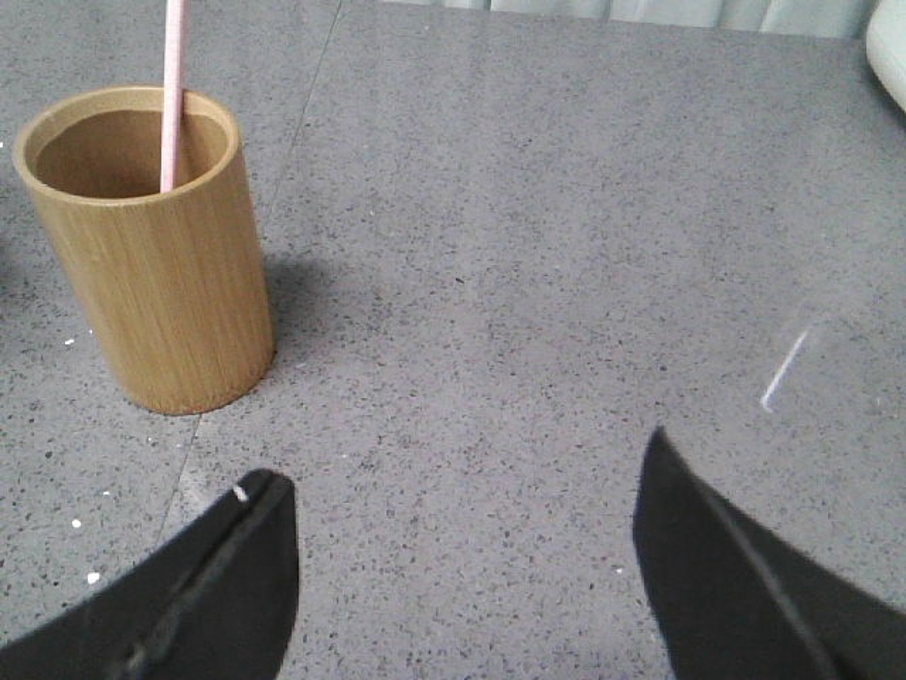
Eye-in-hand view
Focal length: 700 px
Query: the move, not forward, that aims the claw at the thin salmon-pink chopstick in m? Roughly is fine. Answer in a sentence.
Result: Slide 0.12 m to the left and 0.08 m up.
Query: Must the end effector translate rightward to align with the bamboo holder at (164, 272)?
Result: No.
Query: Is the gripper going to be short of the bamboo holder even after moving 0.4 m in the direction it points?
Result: No.
